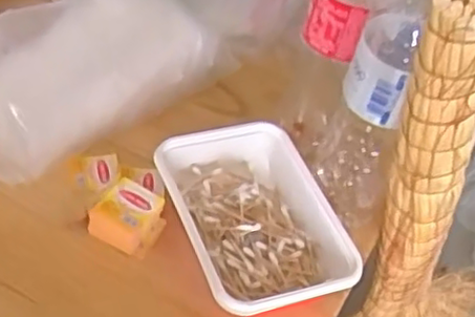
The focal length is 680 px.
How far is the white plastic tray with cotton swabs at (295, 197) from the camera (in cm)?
53.0
